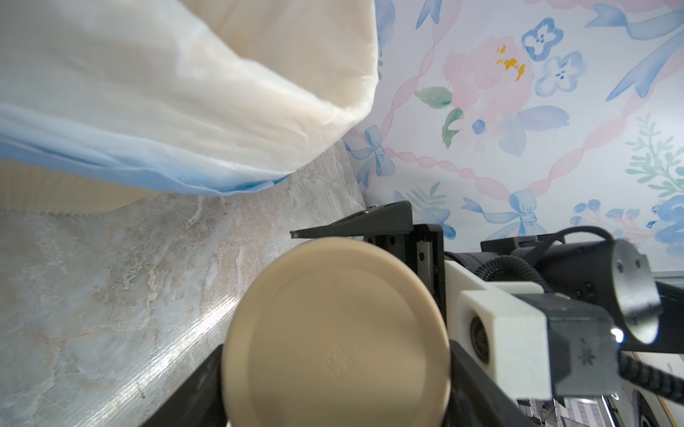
Tell me how far it is between the spot at pixel (408, 387) and the spot at pixel (544, 300). In centimetres, please. Format: JSON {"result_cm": 6.7}
What depth would a depth sensor at the camera report for the spot at pixel (271, 172) (centimetres)? Format: JSON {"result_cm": 11.9}
Tell me: the spot at pixel (219, 228) or the spot at pixel (595, 77), which is nearer the camera? Format: JSON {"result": "spot at pixel (219, 228)"}
What's the camera depth reading for the spot at pixel (566, 385) (centimetres)? Format: JSON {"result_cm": 8.6}
